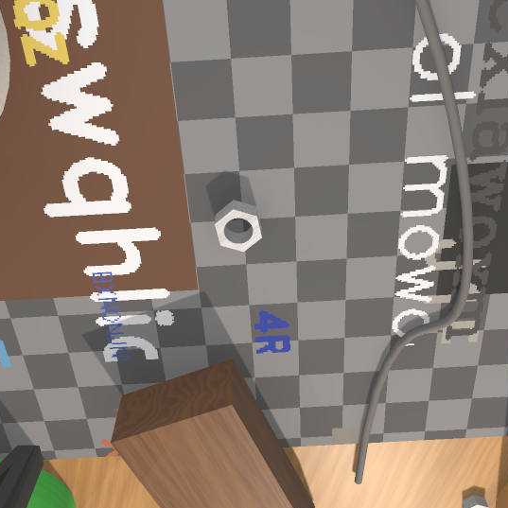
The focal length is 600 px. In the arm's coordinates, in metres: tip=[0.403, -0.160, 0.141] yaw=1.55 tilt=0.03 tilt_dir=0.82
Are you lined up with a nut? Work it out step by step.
Nut: at (237, 238)
Where the gripper would land: (280, 224)
Error right in the image ≈ -0.014 m
Error up in the image ≈ -0.003 m
Image right, in the arm's axes = (cos(yaw), sin(yaw)) = (cos(1.55), sin(1.55)) = (0.021, 1.000)
Image up, in the arm's axes = (-sin(yaw), cos(yaw)) = (-1.000, 0.021)
Move = error right * image right + error up * image up = -0.014 * (0.021, 1.000) + (-0.003) * (-1.000, 0.021) = (0.003, -0.014) m
Goal = tip + move = (0.403, -0.160) + (0.003, -0.014) = (0.406, -0.174) m
Distance to move = sqrt(0.003^2 + (-0.014)^2) = 0.014 m
Lined up (within 0.02 m)? 0.014 < 0.02, so yes
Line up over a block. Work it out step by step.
Block: at (206, 446)
Where the gripper would land: (280, 224)
Error right in the image ≈ -0.024 m
Error up in the image ≈ -0.073 m
Image right, in the arm's axes = (cos(yaw), sin(yaw)) = (cos(1.55), sin(1.55)) = (0.021, 1.000)
Image up, in the arm's axes = (-sin(yaw), cos(yaw)) = (-1.000, 0.021)
Move = error right * image right + error up * image up = -0.024 * (0.021, 1.000) + (-0.073) * (-1.000, 0.021) = (0.072, -0.026) m
Goal = tip + move = (0.403, -0.160) + (0.072, -0.026) = (0.475, -0.186) m
Distance to move = sqrt(0.072^2 + (-0.026)^2) = 0.077 m
Lined up already (within 0.02 m)? 0.077 >= 0.02, so no
